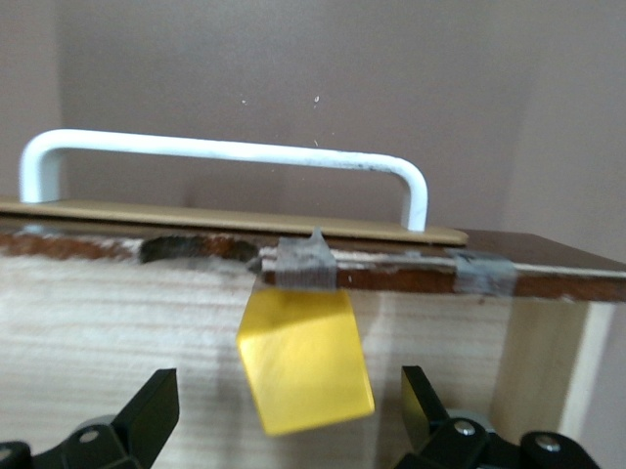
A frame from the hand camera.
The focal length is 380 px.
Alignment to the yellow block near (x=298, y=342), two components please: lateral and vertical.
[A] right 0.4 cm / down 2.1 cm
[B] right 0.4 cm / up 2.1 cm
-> [B] right 0.4 cm / up 2.1 cm
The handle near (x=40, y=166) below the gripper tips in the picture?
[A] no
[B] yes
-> [A] no
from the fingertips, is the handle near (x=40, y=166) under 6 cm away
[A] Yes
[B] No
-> [B] No
